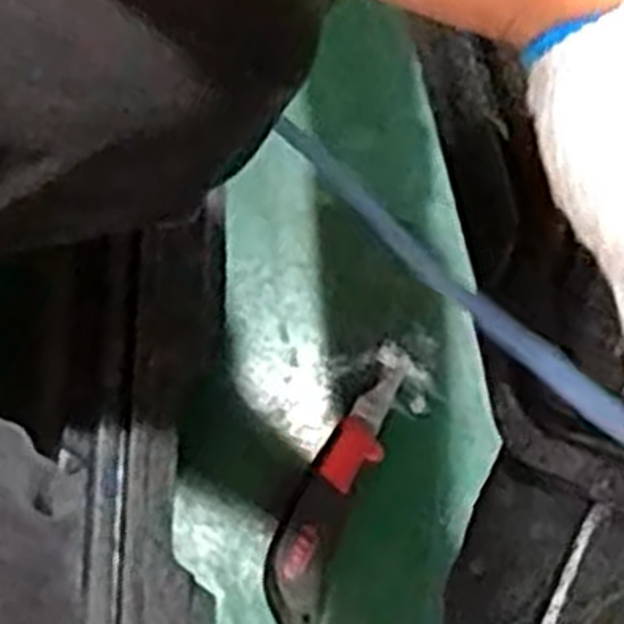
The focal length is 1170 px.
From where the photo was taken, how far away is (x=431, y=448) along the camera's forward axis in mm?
719

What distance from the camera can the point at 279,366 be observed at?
2.430ft

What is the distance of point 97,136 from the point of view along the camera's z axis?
0.42 metres

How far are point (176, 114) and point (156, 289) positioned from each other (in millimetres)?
239

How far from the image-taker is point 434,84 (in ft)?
1.61

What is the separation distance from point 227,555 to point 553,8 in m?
0.46

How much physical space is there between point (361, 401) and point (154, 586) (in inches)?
7.25

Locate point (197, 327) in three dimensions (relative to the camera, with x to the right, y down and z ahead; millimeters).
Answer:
(-67, 9, 675)

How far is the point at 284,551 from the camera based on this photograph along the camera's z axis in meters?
0.67

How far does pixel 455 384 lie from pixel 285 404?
0.11 metres

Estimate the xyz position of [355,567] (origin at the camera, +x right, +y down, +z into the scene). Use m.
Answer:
(0.026, 0.153, 0.688)

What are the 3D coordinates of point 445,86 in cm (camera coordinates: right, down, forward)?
(5.4, -9.1, 48.4)

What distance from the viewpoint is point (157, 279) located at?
0.65 metres

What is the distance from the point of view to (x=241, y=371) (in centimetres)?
73.7

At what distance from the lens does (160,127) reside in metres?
0.42

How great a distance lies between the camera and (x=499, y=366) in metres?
0.39
